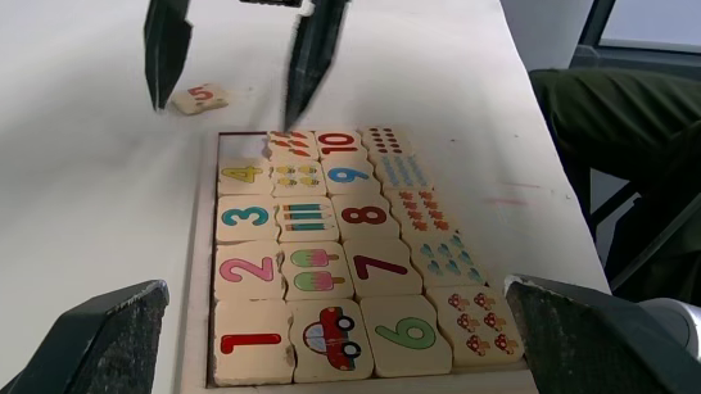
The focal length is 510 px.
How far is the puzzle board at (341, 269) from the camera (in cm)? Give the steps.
True size: about 12.3 cm
Edges: (191, 276), (479, 263)
Size in pixels = sqrt((479 - 191)^2 + (276 - 263)^2) = 288 px
Distance = focal length * true size / size in pixels = 510 * 12.3 / 288 = 21.8 cm
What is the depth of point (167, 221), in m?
0.236
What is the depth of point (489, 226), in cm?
24.4
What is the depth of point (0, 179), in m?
0.258
